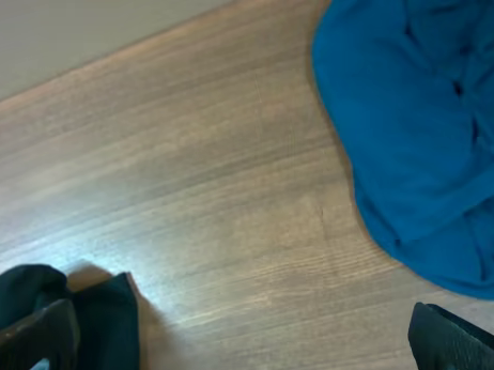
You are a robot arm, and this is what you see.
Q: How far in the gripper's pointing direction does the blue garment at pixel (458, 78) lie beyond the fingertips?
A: 29.9 cm
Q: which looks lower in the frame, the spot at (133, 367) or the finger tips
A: the spot at (133, 367)
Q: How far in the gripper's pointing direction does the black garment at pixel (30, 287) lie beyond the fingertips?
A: 20.2 cm
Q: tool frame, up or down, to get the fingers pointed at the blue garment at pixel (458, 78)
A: up
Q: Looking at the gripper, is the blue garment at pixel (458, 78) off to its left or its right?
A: right
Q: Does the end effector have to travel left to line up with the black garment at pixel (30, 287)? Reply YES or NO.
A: YES
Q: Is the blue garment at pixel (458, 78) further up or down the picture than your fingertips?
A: up
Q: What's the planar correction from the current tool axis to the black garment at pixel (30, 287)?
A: left: 22.4 cm and down: 16.0 cm
